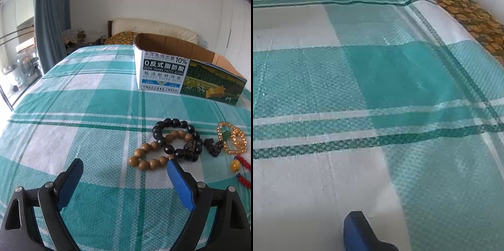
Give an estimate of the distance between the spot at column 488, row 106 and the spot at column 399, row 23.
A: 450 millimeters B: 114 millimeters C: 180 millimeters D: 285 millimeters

B

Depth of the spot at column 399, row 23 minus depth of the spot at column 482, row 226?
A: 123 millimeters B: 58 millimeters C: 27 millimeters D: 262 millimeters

A

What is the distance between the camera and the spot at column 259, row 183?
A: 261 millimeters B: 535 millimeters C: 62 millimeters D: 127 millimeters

D

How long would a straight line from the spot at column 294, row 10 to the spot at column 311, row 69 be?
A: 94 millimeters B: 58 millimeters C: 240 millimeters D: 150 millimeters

A

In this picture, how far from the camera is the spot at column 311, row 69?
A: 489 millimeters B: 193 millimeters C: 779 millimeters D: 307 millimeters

B

